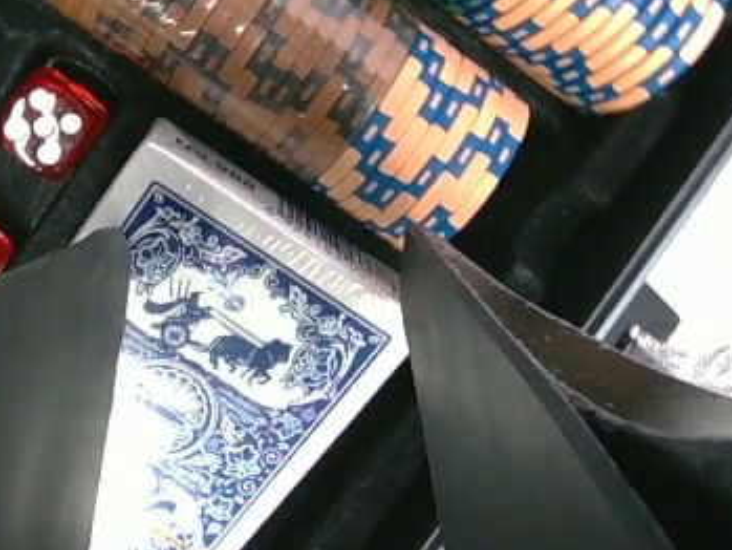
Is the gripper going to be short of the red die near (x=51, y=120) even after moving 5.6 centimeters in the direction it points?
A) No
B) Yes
A) No
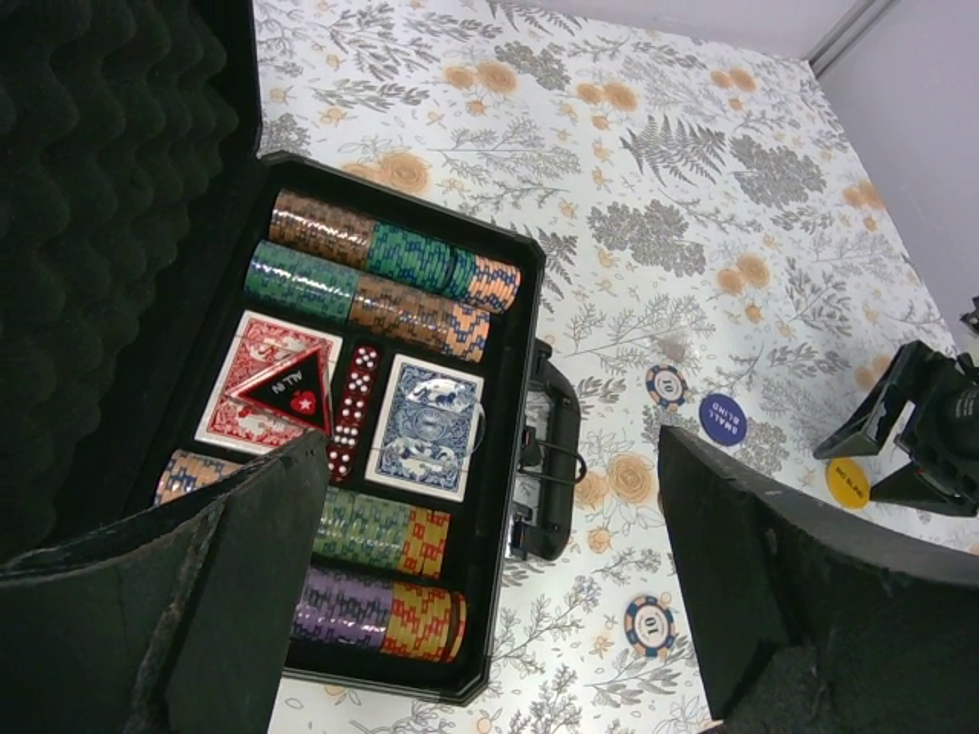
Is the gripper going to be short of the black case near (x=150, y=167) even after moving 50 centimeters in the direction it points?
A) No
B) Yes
A) No
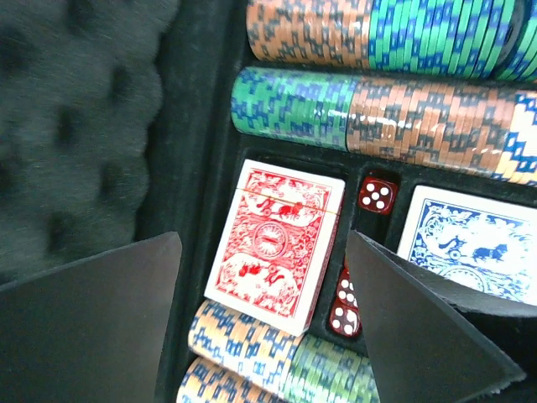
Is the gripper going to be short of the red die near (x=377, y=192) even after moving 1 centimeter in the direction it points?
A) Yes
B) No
A) Yes
